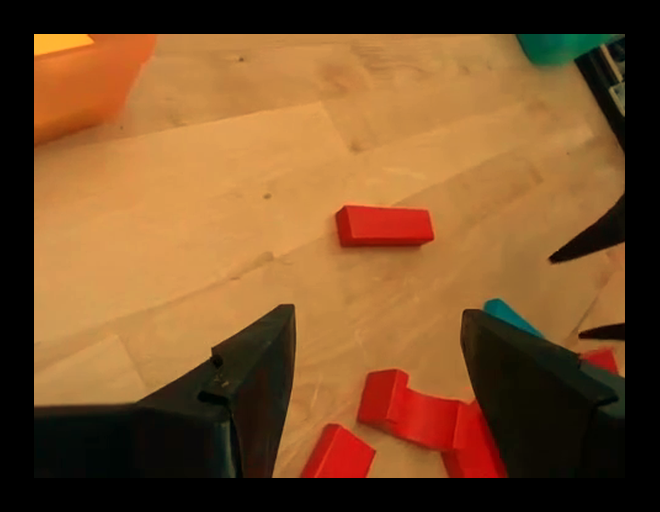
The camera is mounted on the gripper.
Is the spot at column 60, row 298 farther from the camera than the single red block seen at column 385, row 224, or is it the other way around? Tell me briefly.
The single red block seen at column 385, row 224, it's more distant.
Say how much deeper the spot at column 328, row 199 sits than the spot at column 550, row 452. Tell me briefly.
The spot at column 328, row 199 sits 0.211 m further back.
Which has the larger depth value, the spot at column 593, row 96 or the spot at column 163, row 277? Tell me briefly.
Looks like the spot at column 593, row 96.
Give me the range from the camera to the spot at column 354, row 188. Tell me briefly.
Close to 0.295 m.
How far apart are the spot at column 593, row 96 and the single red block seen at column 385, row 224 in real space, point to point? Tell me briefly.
~0.569 m
